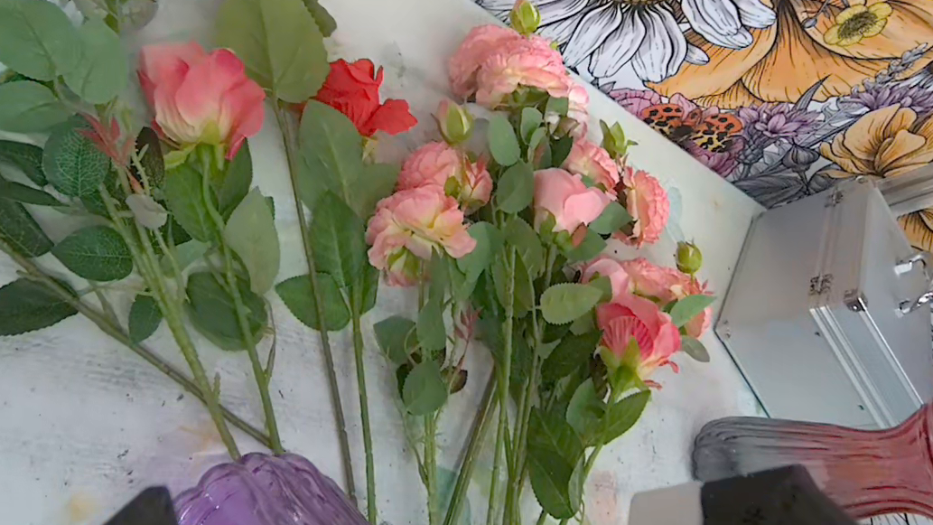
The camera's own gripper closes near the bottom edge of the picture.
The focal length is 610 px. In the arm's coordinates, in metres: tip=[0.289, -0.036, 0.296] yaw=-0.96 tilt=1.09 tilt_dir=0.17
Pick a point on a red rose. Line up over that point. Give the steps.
Red rose: pixel (349, 92)
Where the gripper would land: (108, 507)
Error right in the picture ≈ 0.083 m
Error up in the picture ≈ 0.243 m
Picture right, in the arm's axes = (cos(yaw), sin(yaw)) = (cos(-0.96), sin(-0.96)) = (0.574, -0.819)
Picture up, in the arm's axes = (-sin(yaw), cos(yaw)) = (0.819, 0.574)
Move = error right × picture right + error up × picture up = 0.083 × (0.574, -0.819) + 0.243 × (0.819, 0.574) = (0.247, 0.072) m
Target = tip + move = (0.289, -0.036) + (0.247, 0.072) = (0.536, 0.036) m
Length of the move = √(0.247² + 0.072²) = 0.257 m
Lined up before the move (within 0.02 m)? 0.257 ≥ 0.02, so no
